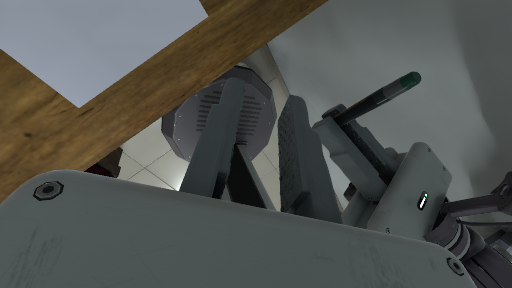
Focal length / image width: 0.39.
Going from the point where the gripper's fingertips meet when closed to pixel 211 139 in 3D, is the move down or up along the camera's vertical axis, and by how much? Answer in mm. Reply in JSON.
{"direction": "down", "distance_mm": 34}

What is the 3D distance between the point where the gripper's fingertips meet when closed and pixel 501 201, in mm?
185

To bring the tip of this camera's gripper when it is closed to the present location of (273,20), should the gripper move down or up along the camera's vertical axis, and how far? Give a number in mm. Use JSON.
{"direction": "up", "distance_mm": 141}

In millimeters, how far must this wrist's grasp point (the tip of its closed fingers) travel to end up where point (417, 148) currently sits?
163

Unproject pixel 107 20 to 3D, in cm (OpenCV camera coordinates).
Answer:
(-17.1, -14.2, 24.1)

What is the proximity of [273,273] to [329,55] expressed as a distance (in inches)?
23.26

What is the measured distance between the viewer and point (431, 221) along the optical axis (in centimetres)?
18.1

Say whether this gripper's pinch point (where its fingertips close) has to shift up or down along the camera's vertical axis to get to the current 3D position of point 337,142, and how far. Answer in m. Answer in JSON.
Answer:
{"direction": "down", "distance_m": 0.034}

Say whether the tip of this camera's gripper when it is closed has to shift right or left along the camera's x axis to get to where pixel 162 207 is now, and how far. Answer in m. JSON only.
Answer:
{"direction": "left", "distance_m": 0.024}

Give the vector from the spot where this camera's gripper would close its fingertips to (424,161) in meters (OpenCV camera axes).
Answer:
(0.150, 0.051, 0.050)

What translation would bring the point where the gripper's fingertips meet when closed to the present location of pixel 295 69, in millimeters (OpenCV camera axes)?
(152, -260, 690)

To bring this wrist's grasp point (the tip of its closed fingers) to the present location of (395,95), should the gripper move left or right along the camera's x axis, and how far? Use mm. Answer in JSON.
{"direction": "right", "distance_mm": 83}

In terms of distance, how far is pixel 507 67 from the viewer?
22.8 cm

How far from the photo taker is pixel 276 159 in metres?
1.49

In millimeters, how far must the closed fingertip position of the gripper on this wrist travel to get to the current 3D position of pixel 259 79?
827

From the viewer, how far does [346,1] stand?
37.7 centimetres

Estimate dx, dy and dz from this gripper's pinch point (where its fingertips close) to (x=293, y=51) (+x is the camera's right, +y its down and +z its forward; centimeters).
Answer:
(12.7, -29.1, 59.7)

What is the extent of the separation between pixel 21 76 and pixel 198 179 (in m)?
0.32

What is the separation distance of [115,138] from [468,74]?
1.614 ft

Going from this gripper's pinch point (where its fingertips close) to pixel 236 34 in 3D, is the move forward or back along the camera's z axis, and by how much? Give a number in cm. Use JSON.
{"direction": "forward", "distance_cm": 15.1}
